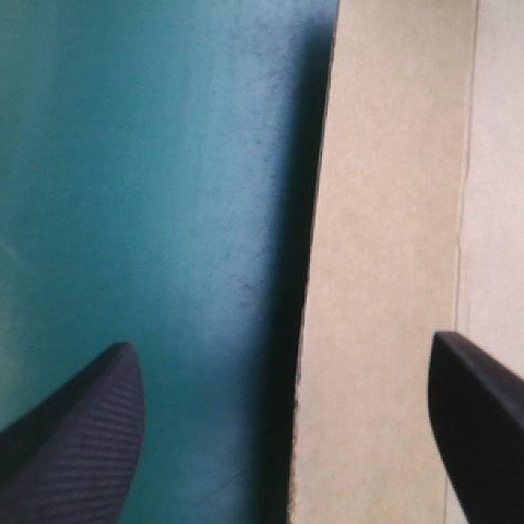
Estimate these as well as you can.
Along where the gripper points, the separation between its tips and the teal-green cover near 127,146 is 0.149 m.
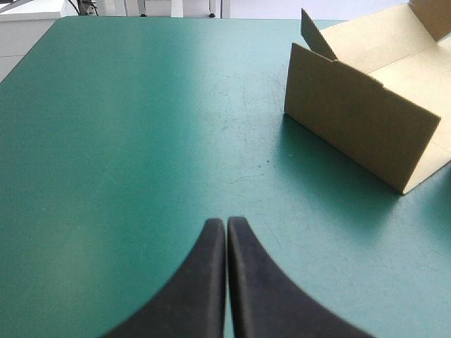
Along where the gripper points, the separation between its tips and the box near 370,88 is 0.235 m.
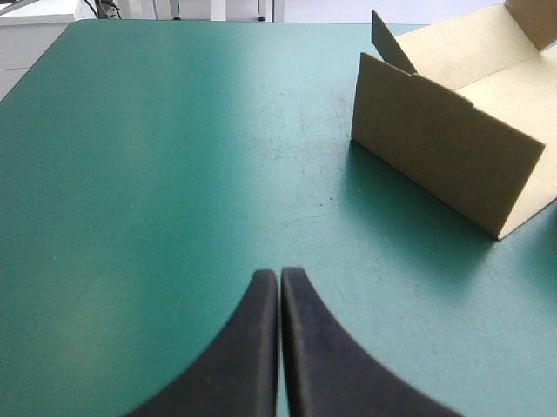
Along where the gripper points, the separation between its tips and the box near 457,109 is 0.235 m.
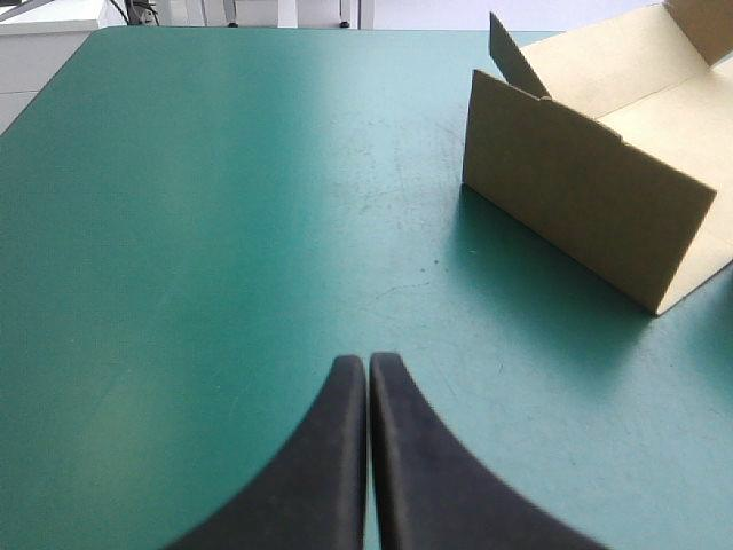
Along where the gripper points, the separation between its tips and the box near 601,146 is 0.235 m.
